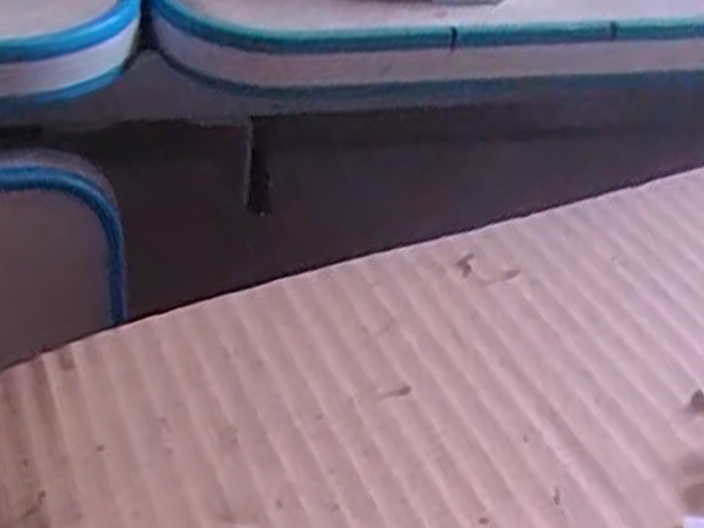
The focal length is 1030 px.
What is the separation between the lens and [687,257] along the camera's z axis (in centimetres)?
31.8

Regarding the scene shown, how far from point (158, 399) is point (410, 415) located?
64 mm

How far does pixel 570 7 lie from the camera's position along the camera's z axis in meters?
0.355

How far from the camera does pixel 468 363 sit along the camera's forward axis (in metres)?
0.277

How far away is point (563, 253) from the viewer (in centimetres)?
31.7

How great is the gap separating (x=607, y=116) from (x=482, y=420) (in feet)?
0.513

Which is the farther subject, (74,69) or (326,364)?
(74,69)

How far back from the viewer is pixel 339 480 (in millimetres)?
246

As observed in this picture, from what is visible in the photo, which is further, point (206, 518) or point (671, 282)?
point (671, 282)

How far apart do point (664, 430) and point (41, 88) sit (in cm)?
20.1

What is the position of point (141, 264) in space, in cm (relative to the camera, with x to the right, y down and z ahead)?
(-8.8, 0.0, 42.4)

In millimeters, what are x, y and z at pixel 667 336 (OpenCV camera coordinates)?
(87, 20, 291)

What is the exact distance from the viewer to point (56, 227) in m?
0.346

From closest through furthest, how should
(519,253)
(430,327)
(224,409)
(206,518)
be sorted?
(206,518) < (224,409) < (430,327) < (519,253)

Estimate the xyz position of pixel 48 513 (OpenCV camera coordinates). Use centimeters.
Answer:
(-7.0, 5.7, 23.5)

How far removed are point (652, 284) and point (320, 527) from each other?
0.429 feet

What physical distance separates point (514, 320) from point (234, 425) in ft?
0.280

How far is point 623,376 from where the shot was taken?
27.9 cm

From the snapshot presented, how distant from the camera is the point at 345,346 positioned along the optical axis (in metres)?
0.280

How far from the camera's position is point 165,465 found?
0.810ft

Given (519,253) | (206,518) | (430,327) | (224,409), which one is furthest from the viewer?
(519,253)
